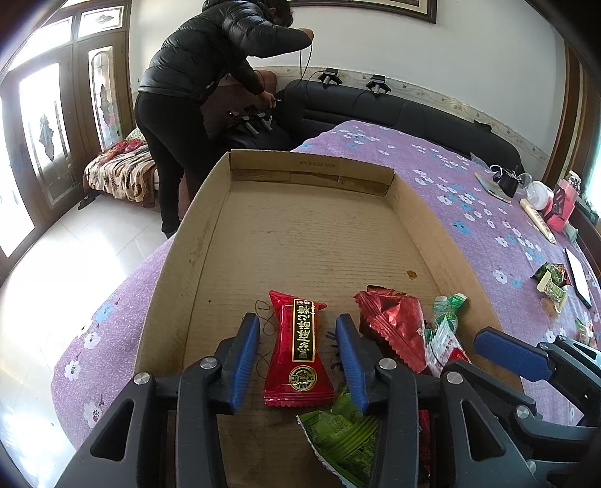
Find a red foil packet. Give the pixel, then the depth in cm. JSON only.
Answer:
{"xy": [394, 327], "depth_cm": 10.1}

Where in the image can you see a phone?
(579, 278)

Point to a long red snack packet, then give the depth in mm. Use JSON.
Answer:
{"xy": [299, 353], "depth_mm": 103}

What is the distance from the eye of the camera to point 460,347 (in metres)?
0.107

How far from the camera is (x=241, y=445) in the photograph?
0.083 m

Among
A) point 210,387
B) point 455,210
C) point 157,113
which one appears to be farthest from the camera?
point 157,113

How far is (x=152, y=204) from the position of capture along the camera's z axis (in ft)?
4.404

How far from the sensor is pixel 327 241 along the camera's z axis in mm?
193

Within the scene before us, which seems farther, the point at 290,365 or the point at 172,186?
the point at 172,186

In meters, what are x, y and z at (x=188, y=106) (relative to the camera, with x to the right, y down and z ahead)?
(-0.407, -0.574, 0.659)

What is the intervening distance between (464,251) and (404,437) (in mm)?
247

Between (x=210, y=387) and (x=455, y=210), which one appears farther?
(x=455, y=210)

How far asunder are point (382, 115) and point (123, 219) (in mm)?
1949

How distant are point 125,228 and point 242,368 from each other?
1.721m

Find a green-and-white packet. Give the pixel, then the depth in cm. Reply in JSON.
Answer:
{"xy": [445, 330], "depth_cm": 11.4}

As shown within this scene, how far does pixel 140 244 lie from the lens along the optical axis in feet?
3.929

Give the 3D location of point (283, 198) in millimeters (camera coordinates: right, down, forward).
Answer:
(-14, -62, 232)

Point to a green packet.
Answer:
[344, 432]

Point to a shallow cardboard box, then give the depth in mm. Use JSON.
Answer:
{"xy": [210, 233], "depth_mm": 177}

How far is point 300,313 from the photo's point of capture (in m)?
0.117

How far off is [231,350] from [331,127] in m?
1.505

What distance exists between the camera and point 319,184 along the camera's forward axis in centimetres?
26.2

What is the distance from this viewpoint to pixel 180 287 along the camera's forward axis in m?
0.122
